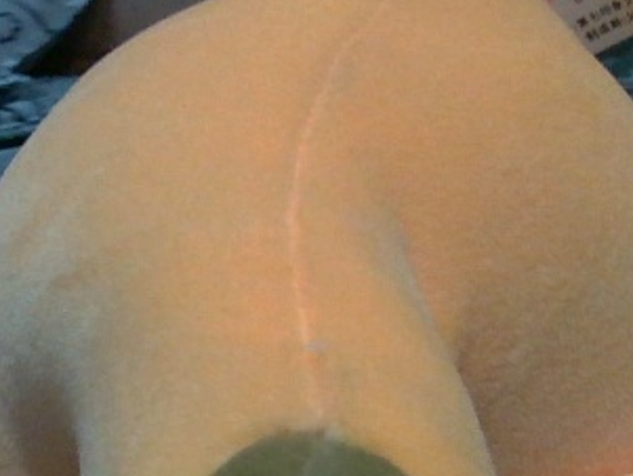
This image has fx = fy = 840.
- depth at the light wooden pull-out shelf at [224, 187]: Not found.
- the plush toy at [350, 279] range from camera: 8 centimetres.
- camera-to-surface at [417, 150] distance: 11 centimetres.
